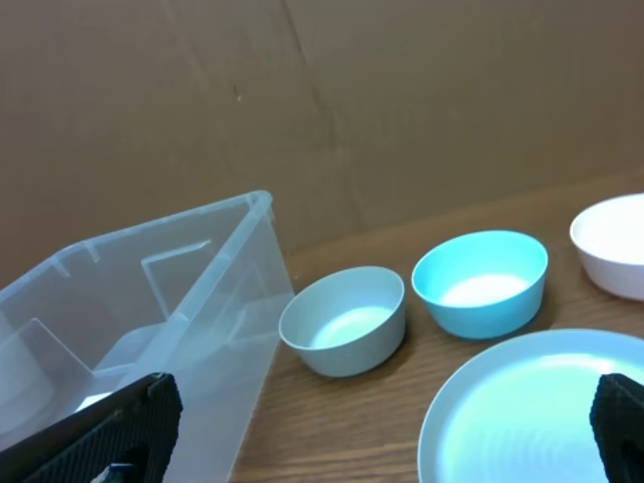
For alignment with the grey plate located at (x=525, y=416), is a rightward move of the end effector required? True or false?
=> true
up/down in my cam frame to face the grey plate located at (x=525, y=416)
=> down
